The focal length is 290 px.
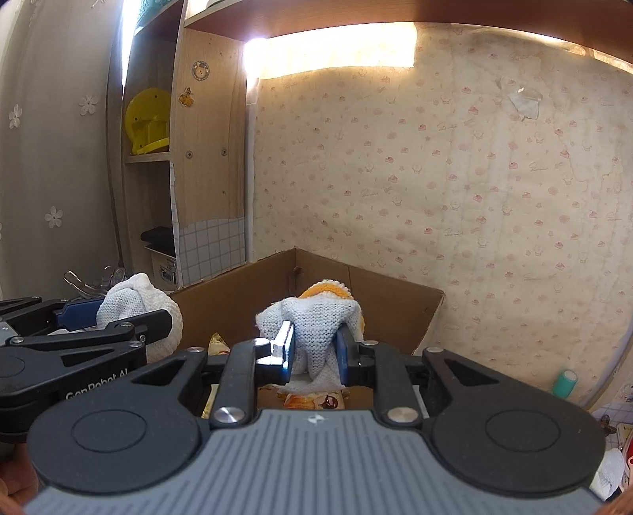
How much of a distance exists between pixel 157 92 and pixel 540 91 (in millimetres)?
586

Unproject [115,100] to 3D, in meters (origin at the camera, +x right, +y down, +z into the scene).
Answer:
(-0.370, -0.288, 0.389)

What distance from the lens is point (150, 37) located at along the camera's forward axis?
37.9cm

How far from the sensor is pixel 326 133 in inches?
14.29

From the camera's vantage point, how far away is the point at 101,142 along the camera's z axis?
0.366 metres

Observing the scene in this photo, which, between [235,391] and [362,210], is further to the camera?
[362,210]

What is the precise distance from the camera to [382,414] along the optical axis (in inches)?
2.24

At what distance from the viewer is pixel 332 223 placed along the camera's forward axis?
392 mm

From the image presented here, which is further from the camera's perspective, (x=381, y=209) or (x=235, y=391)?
(x=381, y=209)

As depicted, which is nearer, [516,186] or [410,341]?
[516,186]

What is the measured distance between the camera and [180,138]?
1.114 feet

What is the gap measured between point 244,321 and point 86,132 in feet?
1.285

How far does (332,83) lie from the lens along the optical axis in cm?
33.6

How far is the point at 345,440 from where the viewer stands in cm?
5.0

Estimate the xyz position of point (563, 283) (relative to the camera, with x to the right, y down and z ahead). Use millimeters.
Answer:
(275, 29, 245)

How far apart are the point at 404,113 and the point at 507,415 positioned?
1.072ft

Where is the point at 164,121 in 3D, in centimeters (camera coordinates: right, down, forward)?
(-28.6, -25.6, 45.7)

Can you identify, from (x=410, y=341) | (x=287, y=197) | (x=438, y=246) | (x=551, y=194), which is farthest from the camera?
(x=287, y=197)

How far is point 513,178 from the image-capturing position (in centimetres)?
25.3

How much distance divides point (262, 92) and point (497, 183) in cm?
34.8

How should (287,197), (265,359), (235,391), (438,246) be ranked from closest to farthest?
1. (235,391)
2. (265,359)
3. (438,246)
4. (287,197)

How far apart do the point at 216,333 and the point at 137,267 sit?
34.2 centimetres

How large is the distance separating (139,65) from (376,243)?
540mm
